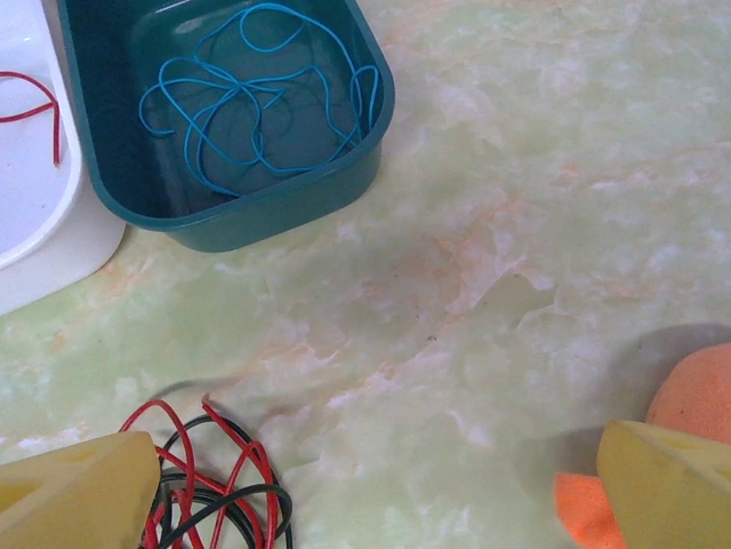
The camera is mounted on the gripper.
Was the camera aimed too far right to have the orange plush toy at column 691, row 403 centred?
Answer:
No
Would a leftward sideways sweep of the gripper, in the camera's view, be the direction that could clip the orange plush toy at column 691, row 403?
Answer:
No
